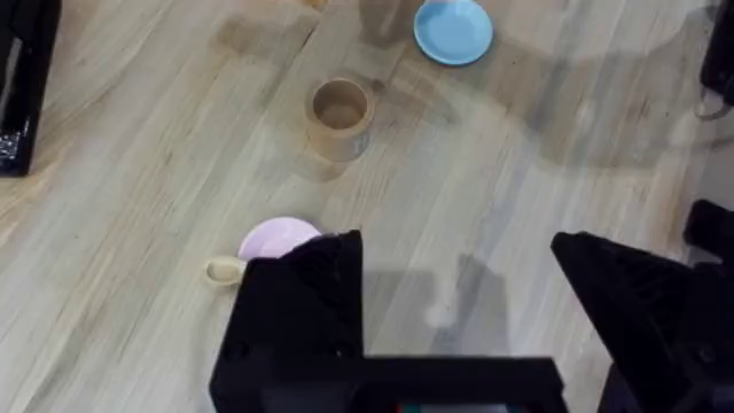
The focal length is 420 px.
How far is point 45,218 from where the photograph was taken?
36.0cm

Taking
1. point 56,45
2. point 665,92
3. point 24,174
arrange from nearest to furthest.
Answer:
point 24,174 → point 56,45 → point 665,92

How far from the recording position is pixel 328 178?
0.384 metres

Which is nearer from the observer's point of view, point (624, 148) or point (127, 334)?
point (127, 334)

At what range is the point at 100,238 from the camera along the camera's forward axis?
0.360 m

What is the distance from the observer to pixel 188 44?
0.406 metres

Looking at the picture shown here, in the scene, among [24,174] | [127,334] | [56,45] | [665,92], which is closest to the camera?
[127,334]

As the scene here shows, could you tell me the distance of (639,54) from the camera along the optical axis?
1.429 feet

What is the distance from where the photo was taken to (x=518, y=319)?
36.7cm

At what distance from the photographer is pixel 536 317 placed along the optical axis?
36.9 cm

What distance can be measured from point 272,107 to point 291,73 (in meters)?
0.039

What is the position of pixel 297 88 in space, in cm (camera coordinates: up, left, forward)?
(11.7, 6.4, 40.2)

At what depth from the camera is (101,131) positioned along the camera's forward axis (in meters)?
0.381

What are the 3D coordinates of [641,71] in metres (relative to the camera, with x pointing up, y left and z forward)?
(0.143, -0.287, 0.431)

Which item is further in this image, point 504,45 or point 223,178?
point 504,45

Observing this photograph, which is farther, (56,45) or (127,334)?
(56,45)

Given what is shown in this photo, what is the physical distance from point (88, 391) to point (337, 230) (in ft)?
0.777

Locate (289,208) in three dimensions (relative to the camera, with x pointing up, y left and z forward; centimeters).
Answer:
(0.2, 6.7, 37.6)

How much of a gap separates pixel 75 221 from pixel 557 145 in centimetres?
44.7

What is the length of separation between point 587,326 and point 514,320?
6.7 centimetres

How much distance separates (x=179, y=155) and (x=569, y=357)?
39.0 cm

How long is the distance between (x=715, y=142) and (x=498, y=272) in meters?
0.266

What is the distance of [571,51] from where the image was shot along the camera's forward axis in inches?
16.97
